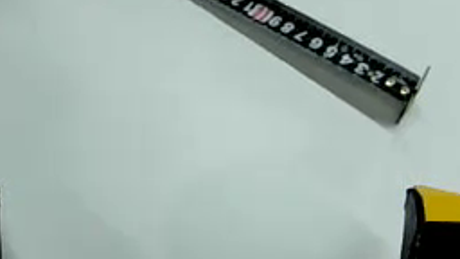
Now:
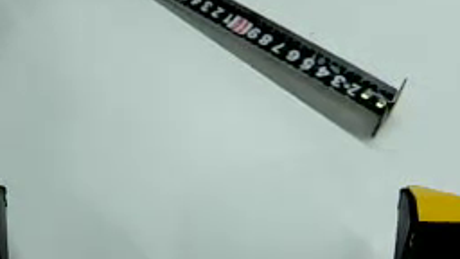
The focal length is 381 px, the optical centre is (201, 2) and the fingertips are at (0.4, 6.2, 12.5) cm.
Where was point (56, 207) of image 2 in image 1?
[56, 203]
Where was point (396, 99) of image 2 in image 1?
[419, 87]
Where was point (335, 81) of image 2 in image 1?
[358, 69]
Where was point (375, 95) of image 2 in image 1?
[398, 82]
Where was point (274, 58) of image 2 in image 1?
[296, 45]
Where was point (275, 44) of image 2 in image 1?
[298, 32]
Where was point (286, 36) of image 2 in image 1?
[309, 25]
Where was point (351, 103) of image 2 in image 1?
[375, 90]
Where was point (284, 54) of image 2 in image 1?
[307, 42]
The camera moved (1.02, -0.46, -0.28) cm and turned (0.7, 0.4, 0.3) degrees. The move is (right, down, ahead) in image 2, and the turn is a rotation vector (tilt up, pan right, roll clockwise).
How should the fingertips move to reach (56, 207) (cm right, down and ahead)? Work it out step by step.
In image 1: (56, 203)
Lens distortion: too large to triangulate
Depth ≈ 14.1 cm
Right of the camera ≈ -6.3 cm
Down from the camera ≈ 9.0 cm
Offset = (right, down, depth) - fingertips = (-6.3, 9.0, 14.1) - (0.4, 6.2, 12.5) = (-6.7, 2.8, 1.6) cm
Between the fingers? no
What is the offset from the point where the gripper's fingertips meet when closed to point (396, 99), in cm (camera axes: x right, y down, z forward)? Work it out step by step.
In image 1: (419, 87)
Lens distortion: too large to triangulate
Depth ≈ 16.4 cm
Right of the camera ≈ 9.5 cm
Down from the camera ≈ 4.7 cm
Offset = (right, down, depth) - fingertips = (9.5, 4.7, 16.4) - (0.4, 6.2, 12.5) = (9.1, -1.5, 3.9) cm
Between the fingers? no
